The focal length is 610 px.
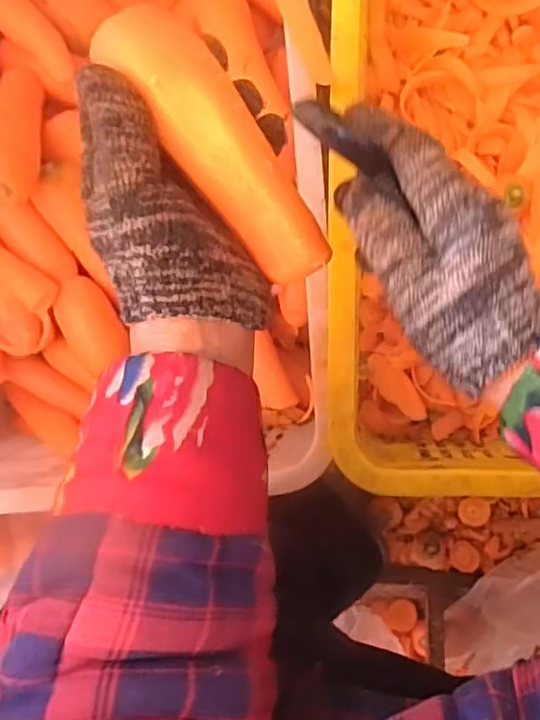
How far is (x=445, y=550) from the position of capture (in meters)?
0.69

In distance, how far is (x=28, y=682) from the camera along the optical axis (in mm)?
249

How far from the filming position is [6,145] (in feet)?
1.54

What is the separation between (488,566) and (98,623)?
55.4cm

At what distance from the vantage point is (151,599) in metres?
0.25

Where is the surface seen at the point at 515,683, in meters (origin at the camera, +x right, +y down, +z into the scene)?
(0.105, 0.137, 0.240)

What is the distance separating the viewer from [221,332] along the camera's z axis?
28.3cm

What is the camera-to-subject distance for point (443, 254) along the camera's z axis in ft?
0.82

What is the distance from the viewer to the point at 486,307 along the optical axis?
24.3 centimetres

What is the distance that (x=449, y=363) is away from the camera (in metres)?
0.26

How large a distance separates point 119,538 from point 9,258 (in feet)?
1.09

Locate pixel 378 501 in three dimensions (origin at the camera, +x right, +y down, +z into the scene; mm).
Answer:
(136, 167, 705)

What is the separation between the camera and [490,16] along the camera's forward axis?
1.884 ft

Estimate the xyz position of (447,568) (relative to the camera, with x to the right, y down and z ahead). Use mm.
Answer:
(216, 247, 690)
